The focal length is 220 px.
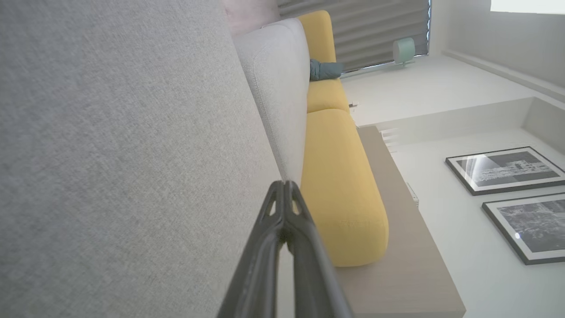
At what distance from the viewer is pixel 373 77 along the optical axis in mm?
3006

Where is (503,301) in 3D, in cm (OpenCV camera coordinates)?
(100.7, 60.8, 91.0)

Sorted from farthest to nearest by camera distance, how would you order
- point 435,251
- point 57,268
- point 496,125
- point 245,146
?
1. point 496,125
2. point 435,251
3. point 245,146
4. point 57,268

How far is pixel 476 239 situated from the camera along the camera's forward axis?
1166mm

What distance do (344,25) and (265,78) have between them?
3295 mm

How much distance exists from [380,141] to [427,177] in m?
0.447

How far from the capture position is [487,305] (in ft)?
3.012

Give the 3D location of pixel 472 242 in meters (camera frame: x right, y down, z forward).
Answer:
(1.059, 0.414, 1.156)

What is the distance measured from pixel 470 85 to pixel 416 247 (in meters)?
2.099

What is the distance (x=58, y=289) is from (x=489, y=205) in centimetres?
183.6

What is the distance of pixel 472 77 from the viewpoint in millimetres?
2250

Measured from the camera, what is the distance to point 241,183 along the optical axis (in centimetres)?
28.8

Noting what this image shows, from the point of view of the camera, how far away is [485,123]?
6.012 ft

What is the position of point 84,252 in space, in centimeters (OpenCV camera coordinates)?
(-11.0, 4.7, 11.5)

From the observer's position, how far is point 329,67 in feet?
7.751

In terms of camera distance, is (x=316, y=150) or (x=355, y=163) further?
(x=316, y=150)

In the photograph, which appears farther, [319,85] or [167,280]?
[319,85]

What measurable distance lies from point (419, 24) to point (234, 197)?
160.37 inches

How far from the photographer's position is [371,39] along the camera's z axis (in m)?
3.221

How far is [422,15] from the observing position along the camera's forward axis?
9.786 ft

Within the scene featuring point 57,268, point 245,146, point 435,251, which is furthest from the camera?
point 435,251

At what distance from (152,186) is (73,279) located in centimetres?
7.0

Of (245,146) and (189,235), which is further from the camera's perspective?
(245,146)
